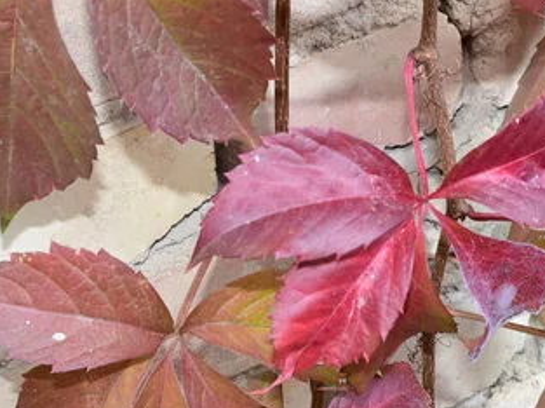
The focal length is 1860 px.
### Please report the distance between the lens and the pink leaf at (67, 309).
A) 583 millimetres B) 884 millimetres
B)

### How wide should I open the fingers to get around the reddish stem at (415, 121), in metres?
0.003 metres

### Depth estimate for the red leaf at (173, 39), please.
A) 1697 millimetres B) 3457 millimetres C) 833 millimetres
C)

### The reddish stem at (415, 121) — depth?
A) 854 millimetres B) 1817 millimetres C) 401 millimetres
A)

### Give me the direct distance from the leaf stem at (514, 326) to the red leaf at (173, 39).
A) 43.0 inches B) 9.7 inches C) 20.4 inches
B)

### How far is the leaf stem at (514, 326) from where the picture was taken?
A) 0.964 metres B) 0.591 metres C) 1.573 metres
A)

